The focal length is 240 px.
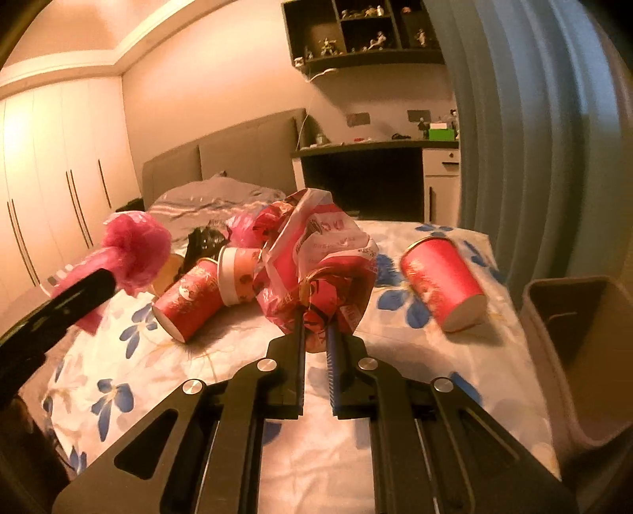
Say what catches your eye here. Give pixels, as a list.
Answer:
- beige bin (577, 356)

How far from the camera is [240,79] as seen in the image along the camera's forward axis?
60.30 inches

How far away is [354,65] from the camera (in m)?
1.301

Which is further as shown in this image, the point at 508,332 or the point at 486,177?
the point at 486,177

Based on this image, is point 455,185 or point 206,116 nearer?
point 455,185

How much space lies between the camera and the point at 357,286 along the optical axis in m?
0.120

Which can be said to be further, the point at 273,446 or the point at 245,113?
the point at 245,113

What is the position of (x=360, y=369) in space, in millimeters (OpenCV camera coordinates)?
(15, 36, 73)

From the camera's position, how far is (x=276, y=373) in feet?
0.243

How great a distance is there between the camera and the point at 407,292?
25.3cm

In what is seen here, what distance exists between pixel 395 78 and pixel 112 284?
1.923 metres

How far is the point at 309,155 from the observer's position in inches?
49.81

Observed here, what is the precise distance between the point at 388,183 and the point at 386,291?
126.5 centimetres

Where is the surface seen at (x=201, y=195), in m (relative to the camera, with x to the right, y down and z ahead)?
(-0.790, -0.442, 1.538)

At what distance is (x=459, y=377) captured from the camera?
0.510 feet

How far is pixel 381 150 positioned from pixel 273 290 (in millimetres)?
1380

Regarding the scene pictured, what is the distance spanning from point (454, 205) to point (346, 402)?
4.471ft

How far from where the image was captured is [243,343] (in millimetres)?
218
